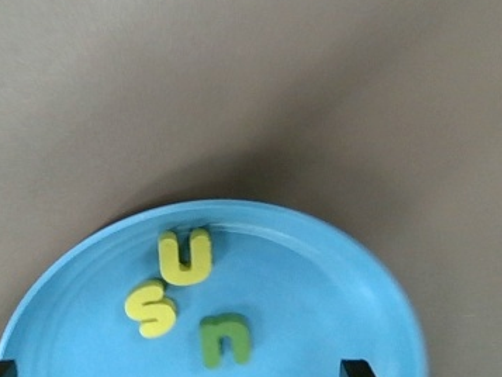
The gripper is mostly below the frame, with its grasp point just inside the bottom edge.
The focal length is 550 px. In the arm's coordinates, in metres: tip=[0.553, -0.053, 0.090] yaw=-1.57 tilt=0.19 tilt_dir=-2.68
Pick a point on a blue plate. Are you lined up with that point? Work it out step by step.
Blue plate: at (325, 286)
Spot straight below the gripper: (176, 261)
Offset right in the picture ≈ 0.069 m
Offset up in the picture ≈ -0.019 m
Picture right, in the arm's axes = (cos(yaw), sin(yaw)) = (cos(-1.57), sin(-1.57)) = (0.001, -1.000)
Picture up, in the arm's axes = (-sin(yaw), cos(yaw)) = (1.000, 0.001)
Move = offset right × picture right + offset up × picture up = 0.069 × (0.001, -1.000) + (-0.019) × (1.000, 0.001) = (-0.019, -0.069) m
New position = tip + move = (0.553, -0.053) + (-0.019, -0.069) = (0.534, -0.122) m
Distance to move = √((-0.019)² + (-0.069)²) = 0.072 m
Lined up (within 0.02 m)? 0.072 ≥ 0.02, so no
